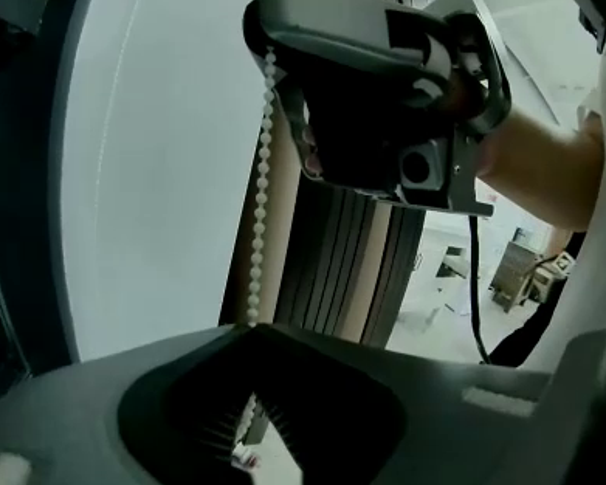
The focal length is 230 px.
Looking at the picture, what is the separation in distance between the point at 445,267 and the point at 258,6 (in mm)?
1983

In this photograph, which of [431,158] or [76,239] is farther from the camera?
[76,239]

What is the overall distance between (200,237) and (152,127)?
0.154 m

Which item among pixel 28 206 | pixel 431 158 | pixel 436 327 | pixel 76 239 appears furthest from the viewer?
pixel 436 327

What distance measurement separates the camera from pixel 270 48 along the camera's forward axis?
0.248 feet

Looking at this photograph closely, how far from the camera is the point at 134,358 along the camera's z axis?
0.213 feet

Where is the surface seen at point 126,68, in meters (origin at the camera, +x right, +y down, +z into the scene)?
(-0.189, -0.194, 0.169)

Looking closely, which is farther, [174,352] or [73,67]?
[73,67]

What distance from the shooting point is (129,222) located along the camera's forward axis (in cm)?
24.2

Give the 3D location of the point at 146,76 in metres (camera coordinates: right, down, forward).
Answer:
(-0.167, -0.186, 0.183)

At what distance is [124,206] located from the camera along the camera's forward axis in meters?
0.232

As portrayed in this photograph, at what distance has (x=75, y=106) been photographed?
158mm

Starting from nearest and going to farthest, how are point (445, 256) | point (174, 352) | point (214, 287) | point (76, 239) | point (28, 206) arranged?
point (174, 352) → point (28, 206) → point (76, 239) → point (214, 287) → point (445, 256)

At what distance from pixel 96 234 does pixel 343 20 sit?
335mm

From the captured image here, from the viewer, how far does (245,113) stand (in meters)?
0.246

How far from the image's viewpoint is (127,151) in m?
0.208

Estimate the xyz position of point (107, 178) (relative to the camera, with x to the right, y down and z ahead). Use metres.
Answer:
(-0.230, -0.073, 0.210)

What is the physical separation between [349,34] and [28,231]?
0.372 meters

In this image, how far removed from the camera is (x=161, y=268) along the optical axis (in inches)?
11.30

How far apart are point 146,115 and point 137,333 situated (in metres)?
0.339

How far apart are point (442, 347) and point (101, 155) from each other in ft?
10.531

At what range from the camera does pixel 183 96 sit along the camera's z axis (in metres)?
0.210

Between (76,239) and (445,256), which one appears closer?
(76,239)
